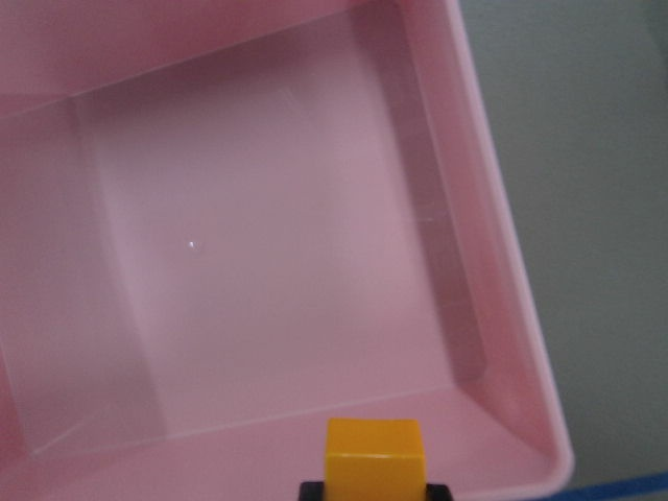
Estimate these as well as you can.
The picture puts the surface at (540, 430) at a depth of 0.21 m.
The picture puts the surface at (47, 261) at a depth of 0.31 m.
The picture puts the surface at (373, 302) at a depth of 0.28 m.
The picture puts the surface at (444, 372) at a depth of 0.28 m.
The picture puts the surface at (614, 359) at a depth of 0.26 m.
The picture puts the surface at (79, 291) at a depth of 0.31 m.
